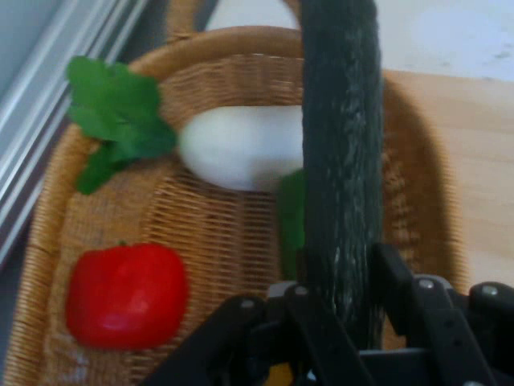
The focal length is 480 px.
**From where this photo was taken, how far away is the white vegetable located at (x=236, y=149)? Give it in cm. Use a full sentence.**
From where the picture was taken, the white vegetable located at (x=236, y=149) is about 32 cm away.

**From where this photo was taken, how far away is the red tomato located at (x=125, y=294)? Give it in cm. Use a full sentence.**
From where the picture was taken, the red tomato located at (x=125, y=294) is about 28 cm away.

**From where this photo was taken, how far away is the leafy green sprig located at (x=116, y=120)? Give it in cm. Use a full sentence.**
From where the picture was taken, the leafy green sprig located at (x=116, y=120) is about 33 cm away.

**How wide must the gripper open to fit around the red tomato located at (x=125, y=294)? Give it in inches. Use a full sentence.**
The width across the red tomato located at (x=125, y=294) works out to 3 in.

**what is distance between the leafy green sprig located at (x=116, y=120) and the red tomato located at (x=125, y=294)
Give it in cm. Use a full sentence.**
A straight line from the leafy green sprig located at (x=116, y=120) to the red tomato located at (x=125, y=294) would be 12 cm long.

